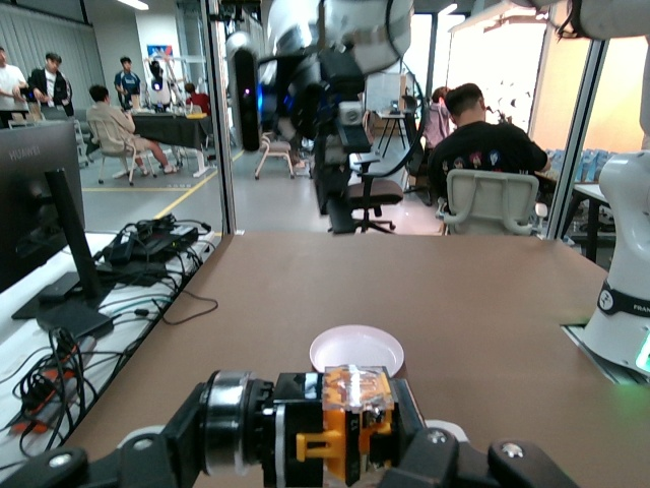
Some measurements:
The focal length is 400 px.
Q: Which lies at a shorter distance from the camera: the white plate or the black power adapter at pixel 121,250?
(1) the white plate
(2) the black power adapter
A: (1)
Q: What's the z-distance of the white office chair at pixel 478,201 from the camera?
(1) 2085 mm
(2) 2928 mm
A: (1)
